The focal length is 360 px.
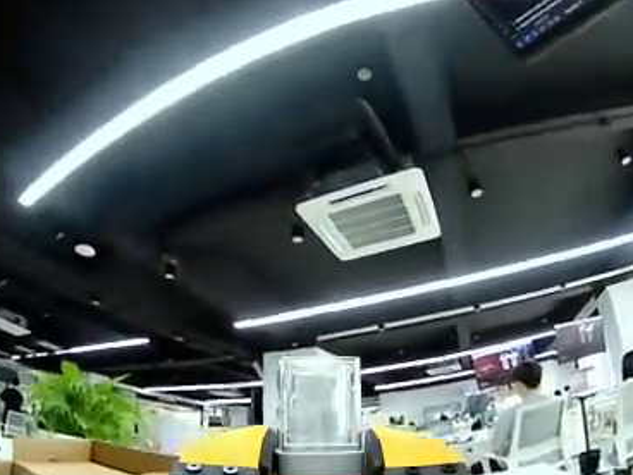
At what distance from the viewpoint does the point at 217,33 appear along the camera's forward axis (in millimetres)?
1758

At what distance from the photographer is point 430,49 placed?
1.92 meters

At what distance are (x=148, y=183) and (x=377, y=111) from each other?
1.78 m

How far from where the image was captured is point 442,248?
11.318 feet

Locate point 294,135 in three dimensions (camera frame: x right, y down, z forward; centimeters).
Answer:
(-14.2, -69.6, 239.3)

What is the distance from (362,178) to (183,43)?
1472mm

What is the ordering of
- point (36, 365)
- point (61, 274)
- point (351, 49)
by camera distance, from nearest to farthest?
point (351, 49) < point (61, 274) < point (36, 365)

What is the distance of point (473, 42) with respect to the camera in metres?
1.86

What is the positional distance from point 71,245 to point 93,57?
2.15 meters

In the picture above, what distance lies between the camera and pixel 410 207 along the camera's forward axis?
2.65 metres

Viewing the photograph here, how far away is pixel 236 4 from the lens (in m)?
1.63

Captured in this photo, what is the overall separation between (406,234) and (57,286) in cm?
387.0

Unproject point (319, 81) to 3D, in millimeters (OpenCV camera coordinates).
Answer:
(20, -959, 2086)

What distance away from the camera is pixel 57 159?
213.9 cm

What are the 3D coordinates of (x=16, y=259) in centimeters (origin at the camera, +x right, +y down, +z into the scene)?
(-338.2, 16.0, 305.1)

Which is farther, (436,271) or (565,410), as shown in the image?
(436,271)

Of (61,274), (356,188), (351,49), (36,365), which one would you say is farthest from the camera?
(36,365)

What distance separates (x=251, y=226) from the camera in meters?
3.09

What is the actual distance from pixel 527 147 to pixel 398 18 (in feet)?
4.85

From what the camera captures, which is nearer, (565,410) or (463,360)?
(565,410)

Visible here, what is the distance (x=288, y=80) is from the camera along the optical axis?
206.6 centimetres

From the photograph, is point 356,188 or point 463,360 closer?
point 356,188

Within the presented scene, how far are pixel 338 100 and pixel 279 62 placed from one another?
453mm
